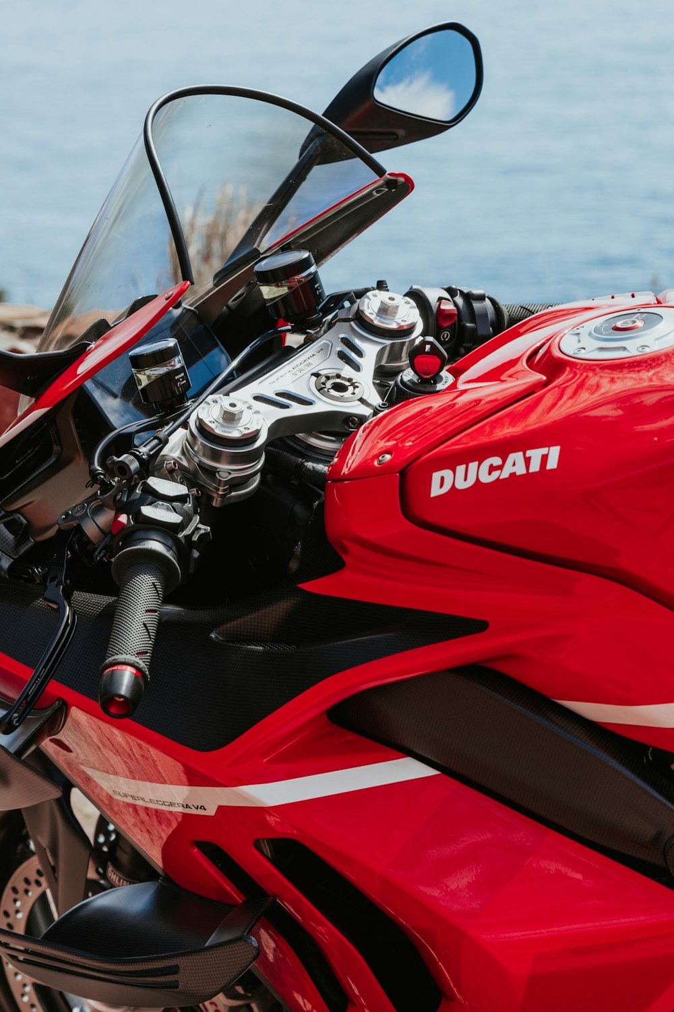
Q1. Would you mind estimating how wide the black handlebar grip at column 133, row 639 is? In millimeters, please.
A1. 31 millimeters

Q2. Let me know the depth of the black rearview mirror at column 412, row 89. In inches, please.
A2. 59.3 inches

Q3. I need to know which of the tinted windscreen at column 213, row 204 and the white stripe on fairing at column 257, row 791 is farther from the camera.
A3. the tinted windscreen

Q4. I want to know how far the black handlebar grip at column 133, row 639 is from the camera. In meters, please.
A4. 1.073 meters

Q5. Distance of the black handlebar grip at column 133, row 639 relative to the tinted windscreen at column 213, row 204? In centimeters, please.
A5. 50.2 centimeters

